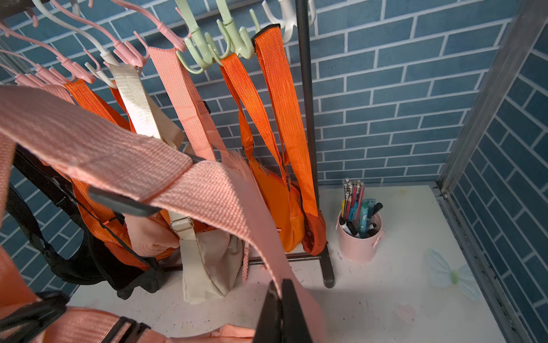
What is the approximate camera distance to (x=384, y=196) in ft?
1.997

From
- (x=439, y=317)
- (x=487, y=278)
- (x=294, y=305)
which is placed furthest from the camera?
(x=487, y=278)

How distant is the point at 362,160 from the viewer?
614mm

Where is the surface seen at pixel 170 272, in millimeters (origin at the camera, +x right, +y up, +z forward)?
(-324, -269, 586)

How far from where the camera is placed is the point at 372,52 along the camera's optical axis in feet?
1.371

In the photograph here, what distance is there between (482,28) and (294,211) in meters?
0.486

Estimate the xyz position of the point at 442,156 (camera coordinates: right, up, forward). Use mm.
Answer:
(486, 60, 564)

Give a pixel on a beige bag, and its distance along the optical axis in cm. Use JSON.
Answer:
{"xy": [207, 267], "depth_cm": 39.1}

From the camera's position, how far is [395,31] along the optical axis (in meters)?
0.388

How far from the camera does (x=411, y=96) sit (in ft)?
1.526

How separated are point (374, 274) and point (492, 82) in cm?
46.3

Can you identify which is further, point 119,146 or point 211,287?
point 211,287

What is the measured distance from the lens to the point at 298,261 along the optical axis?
529 mm

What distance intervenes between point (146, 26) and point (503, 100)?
80.8cm

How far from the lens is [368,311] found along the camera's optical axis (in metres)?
0.423

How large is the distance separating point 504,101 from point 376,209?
34.2 cm

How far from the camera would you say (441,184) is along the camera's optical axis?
0.594 meters
